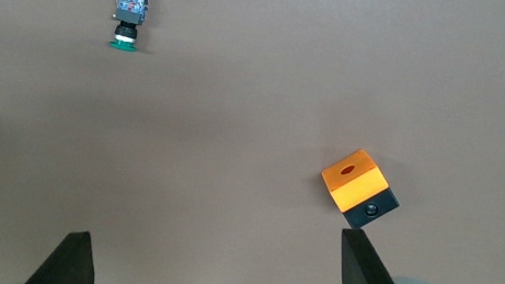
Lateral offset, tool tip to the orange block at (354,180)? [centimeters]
Right: 15.8 cm.
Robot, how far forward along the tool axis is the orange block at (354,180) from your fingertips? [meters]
0.384 m.
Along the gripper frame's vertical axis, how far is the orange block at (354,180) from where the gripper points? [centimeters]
Down: 11.5 cm.
